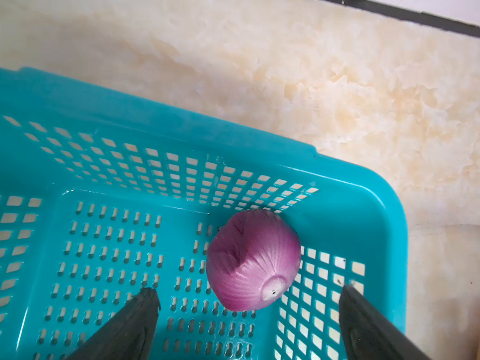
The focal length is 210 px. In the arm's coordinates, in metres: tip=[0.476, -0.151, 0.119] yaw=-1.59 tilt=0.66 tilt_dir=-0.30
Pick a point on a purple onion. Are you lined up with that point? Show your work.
Purple onion: at (252, 261)
Spot straight below the gripper: (230, 276)
Offset right in the image ≈ 0.014 m
Offset up in the image ≈ 0.008 m
Image right, in the arm's axes = (cos(yaw), sin(yaw)) = (cos(-1.59), sin(-1.59)) = (-0.019, -1.000)
Image up, in the arm's axes = (-sin(yaw), cos(yaw)) = (1.000, -0.019)
Move = offset right × image right + offset up × image up = 0.014 × (-0.019, -1.000) + 0.008 × (1.000, -0.019) = (0.008, -0.014) m
Target = tip + move = (0.476, -0.151) + (0.008, -0.014) = (0.484, -0.165) m
Distance to move = √(0.008² + (-0.014)²) = 0.016 m
Lined up (within 0.02 m)? 0.016 < 0.02, so yes
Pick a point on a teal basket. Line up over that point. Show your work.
Teal basket: at (362, 196)
Spot straight below the gripper: (230, 276)
Offset right in the image ≈ 0.071 m
Offset up in the image ≈ 0.045 m
Image right, in the arm's axes = (cos(yaw), sin(yaw)) = (cos(-1.59), sin(-1.59)) = (-0.019, -1.000)
Image up, in the arm's axes = (-sin(yaw), cos(yaw)) = (1.000, -0.019)
Move = offset right × image right + offset up × image up = 0.071 × (-0.019, -1.000) + 0.045 × (1.000, -0.019) = (0.044, -0.072) m
Target = tip + move = (0.476, -0.151) + (0.044, -0.072) = (0.520, -0.223) m
Distance to move = √(0.044² + (-0.072)²) = 0.084 m
Already lined up (within 0.02 m)? 0.084 ≥ 0.02, so no
